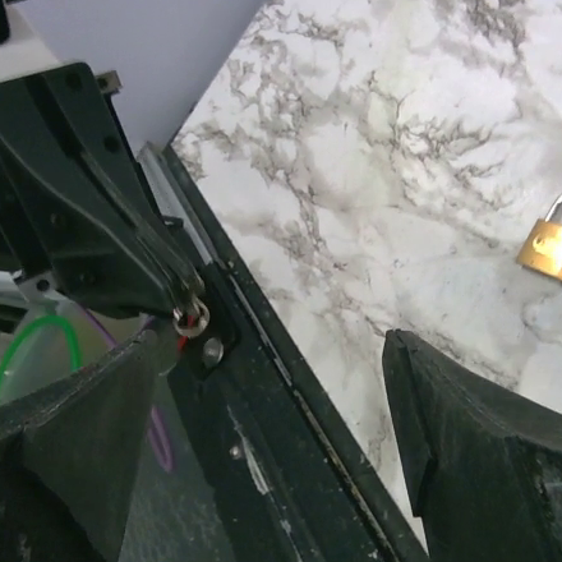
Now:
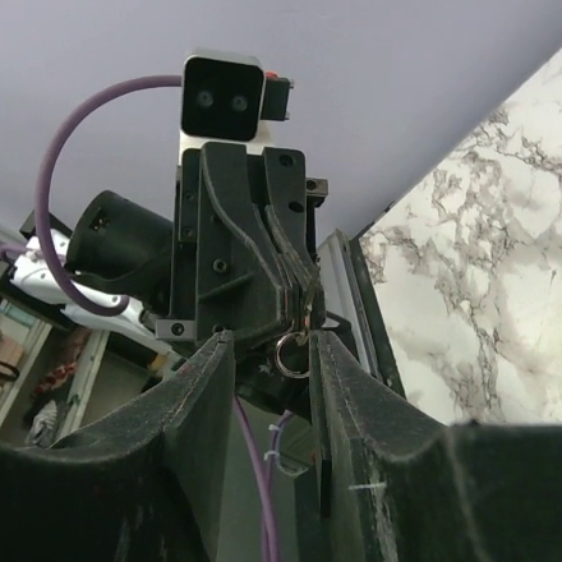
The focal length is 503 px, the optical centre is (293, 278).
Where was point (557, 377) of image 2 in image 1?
[364, 207]
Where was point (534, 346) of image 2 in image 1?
[342, 189]
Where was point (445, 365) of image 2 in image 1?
[275, 230]
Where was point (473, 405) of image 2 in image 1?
[304, 253]
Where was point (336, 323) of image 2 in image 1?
[168, 222]
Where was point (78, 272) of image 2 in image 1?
moved
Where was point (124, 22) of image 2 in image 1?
out of view
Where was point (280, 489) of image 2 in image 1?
[155, 390]
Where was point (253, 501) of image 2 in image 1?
hidden
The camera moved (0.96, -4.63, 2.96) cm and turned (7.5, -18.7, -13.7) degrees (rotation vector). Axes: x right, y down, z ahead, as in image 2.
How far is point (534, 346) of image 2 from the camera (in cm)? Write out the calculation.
In image 1: (342, 189)
Lens distortion: small
With the camera's turn undone = (342, 189) rotated by (-7.5, 18.7, 13.7) degrees = (531, 286)
Shift in y = 286 − 346 = -60 px
Pixels from centre = 286 − 278 = 8 px
Depth = (focal length × move down − pixels from centre × move ahead) / shift = (503 × (-4.63) − 8 × 2.96) / (-60) = (-2328.89 − 23.68) / (-60) = -2352.57 / (-60) = 39.2 cm
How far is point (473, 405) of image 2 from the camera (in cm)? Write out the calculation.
In image 1: (304, 253)
Lens distortion: small
With the camera's turn undone = (304, 253) rotated by (-7.5, 18.7, 13.7) degrees = (472, 344)
Shift in y = 344 − 405 = -61 px
Pixels from centre = 344 − 278 = 66 px
Depth = (focal length × move down − pixels from centre × move ahead) / shift = (503 × (-4.63) − 66 × 2.96) / (-61) = (-2328.89 − 195.36) / (-61) = -2524.25 / (-61) = 41.4 cm
